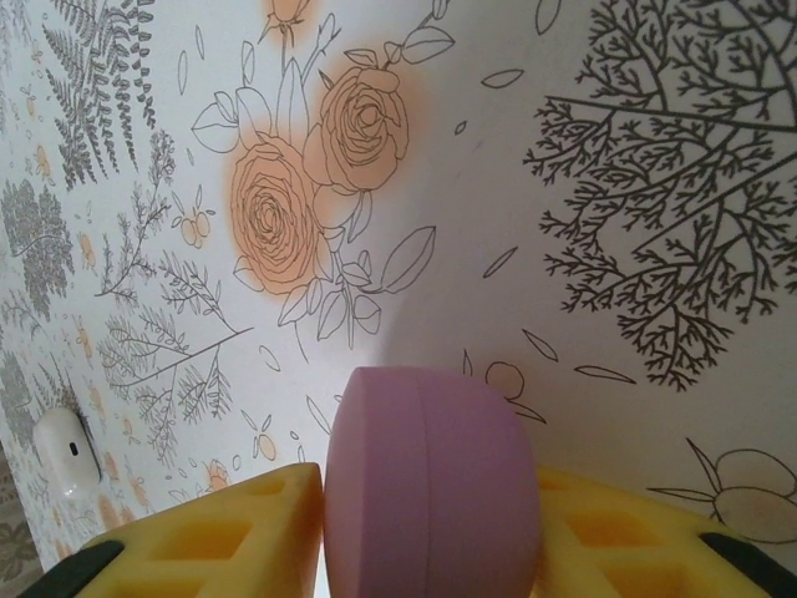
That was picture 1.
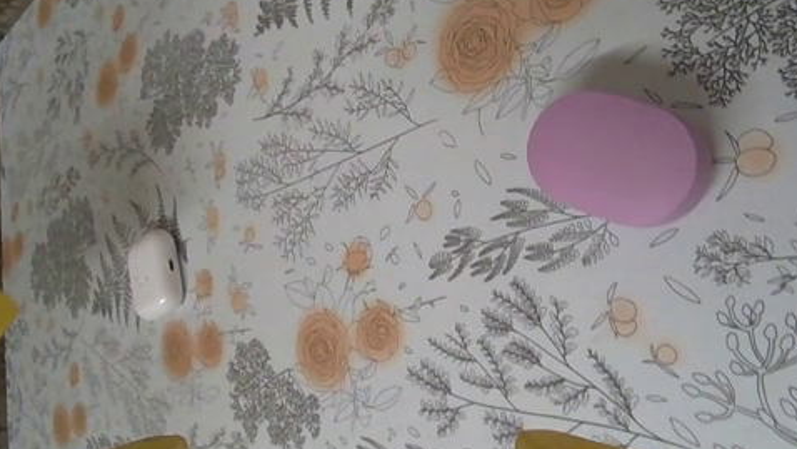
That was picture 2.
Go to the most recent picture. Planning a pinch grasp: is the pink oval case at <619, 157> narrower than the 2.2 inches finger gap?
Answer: yes
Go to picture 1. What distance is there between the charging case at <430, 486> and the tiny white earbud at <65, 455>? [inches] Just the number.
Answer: 12.4
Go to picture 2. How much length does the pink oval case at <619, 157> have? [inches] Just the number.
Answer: 2.3
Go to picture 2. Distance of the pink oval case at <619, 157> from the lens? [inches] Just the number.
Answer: 8.3
